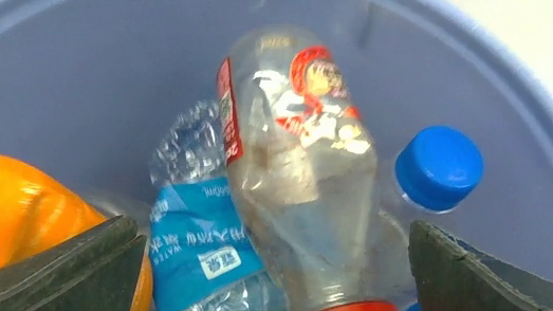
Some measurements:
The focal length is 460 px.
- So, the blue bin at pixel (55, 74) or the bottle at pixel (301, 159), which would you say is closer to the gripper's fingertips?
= bottle
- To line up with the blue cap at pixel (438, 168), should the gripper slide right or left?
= right
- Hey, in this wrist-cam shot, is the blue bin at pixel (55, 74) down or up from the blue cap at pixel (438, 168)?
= up
